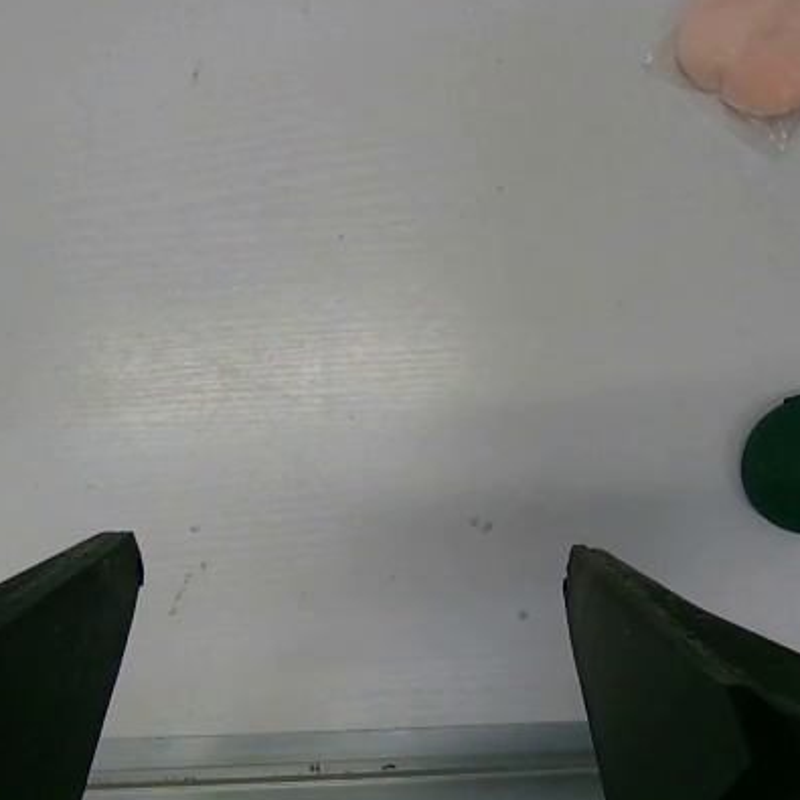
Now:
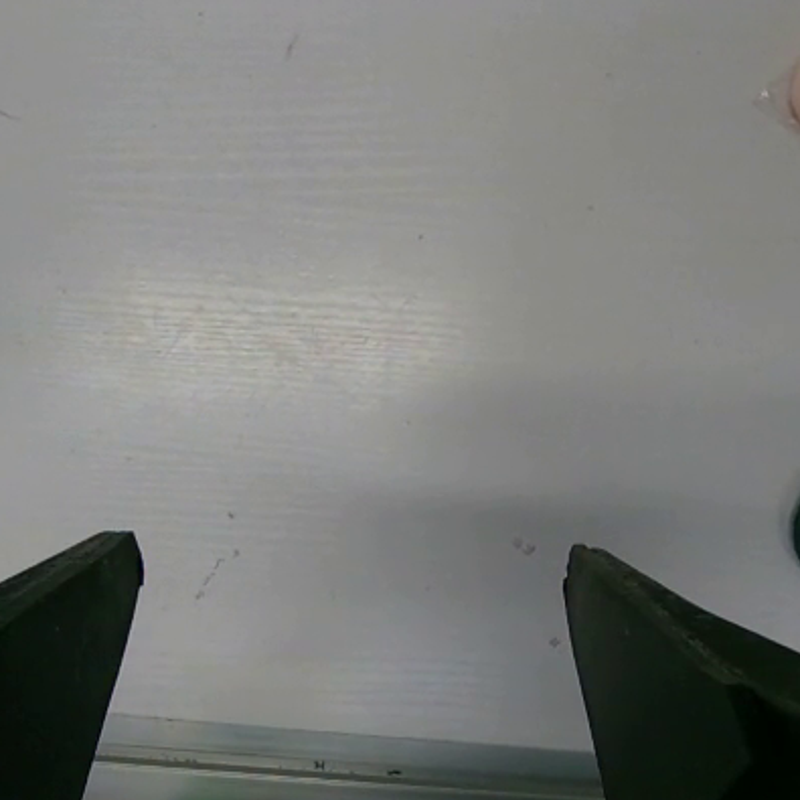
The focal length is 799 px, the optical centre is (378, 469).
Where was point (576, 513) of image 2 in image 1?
[527, 485]
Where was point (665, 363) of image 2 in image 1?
[593, 328]
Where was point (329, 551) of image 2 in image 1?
[293, 553]
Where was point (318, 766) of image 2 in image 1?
[314, 769]
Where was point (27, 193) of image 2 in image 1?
out of view
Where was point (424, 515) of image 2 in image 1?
[380, 506]
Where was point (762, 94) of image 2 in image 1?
[650, 58]
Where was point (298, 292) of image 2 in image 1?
[232, 306]
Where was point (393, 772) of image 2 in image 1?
[389, 766]
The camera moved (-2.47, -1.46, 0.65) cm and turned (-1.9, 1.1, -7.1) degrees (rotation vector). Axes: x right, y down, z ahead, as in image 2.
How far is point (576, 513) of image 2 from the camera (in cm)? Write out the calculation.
Match in image 1: (527, 485)
Lens distortion: small
Corrected for the turn = (527, 485) rotated by (1.9, -1.1, 7.1) degrees = (510, 476)
Shift in x = 510 - 576 = -66 px
Pixels from centre = 510 - 378 = 132 px
Depth = (focal length × move right - pixels from centre × move ahead) / shift = (799 × (-2.47) - 132 × 0.65) / (-66) = (-1973.53 - 85.8) / (-66) = -2059.33 / (-66) = 31.2 cm
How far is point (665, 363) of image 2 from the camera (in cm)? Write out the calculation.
Match in image 1: (593, 328)
Lens distortion: small
Corrected for the turn = (593, 328) rotated by (1.9, -1.1, 7.1) degrees = (595, 328)
Shift in x = 595 - 665 = -70 px
Pixels from centre = 595 - 378 = 217 px
Depth = (focal length × move right - pixels from centre × move ahead) / shift = (799 × (-2.47) - 217 × 0.65) / (-70) = (-1973.53 - 141.05) / (-70) = -2114.58 / (-70) = 30.2 cm
